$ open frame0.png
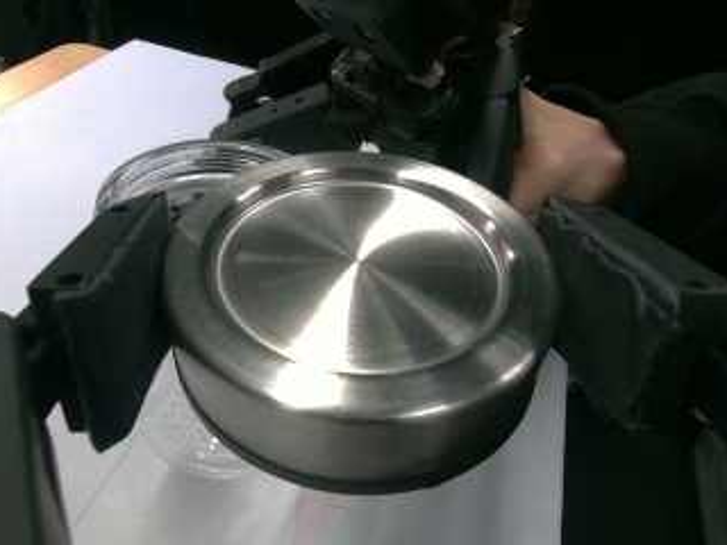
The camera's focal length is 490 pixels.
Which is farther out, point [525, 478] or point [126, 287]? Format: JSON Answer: {"result": "point [525, 478]"}
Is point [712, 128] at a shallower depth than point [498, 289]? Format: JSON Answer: {"result": false}
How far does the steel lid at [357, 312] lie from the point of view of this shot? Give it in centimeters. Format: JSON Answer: {"result_cm": 9.2}
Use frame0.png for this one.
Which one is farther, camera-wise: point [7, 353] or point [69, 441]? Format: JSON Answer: {"result": "point [69, 441]"}
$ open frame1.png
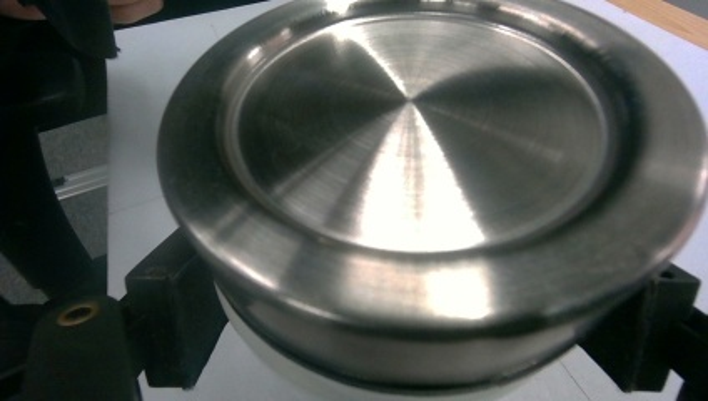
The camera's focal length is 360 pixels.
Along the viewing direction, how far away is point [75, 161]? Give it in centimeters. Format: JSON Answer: {"result_cm": 133.5}
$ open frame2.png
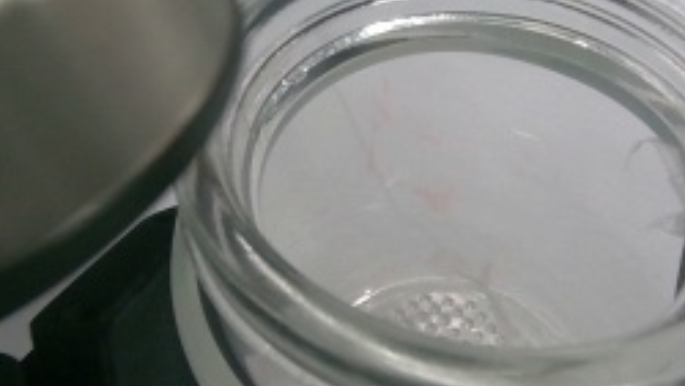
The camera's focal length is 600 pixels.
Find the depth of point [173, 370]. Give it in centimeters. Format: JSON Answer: {"result_cm": 8.1}
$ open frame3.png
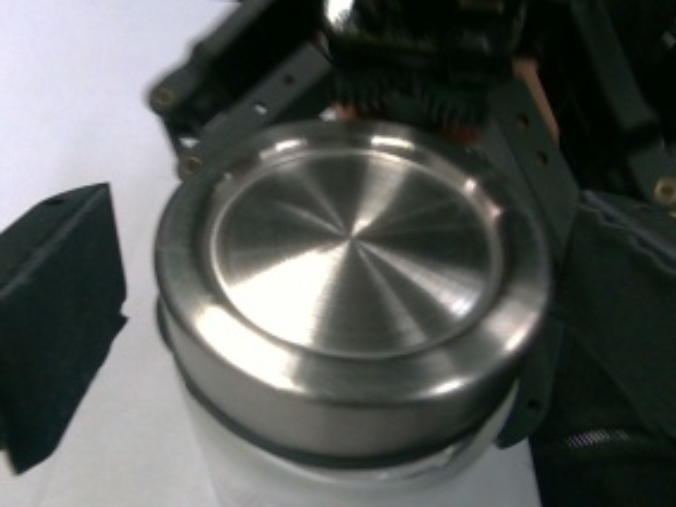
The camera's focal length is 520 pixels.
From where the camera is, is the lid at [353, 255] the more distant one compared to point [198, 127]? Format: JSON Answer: {"result": false}
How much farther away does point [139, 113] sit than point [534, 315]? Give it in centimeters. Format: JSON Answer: {"result_cm": 26.3}
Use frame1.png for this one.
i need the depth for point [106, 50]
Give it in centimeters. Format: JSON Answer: {"result_cm": 10.3}
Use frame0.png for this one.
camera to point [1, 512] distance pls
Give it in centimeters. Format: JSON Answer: {"result_cm": 4.3}
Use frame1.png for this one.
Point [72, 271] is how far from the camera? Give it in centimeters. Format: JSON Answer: {"result_cm": 47.8}
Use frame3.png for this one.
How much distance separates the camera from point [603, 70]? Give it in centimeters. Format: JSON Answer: {"result_cm": 11.9}
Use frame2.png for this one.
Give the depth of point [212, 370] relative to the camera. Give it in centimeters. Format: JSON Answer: {"result_cm": 7.6}
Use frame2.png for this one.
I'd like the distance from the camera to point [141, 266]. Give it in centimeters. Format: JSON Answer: {"result_cm": 7.8}
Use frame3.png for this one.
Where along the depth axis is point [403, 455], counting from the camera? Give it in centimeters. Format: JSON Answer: {"result_cm": 8.5}
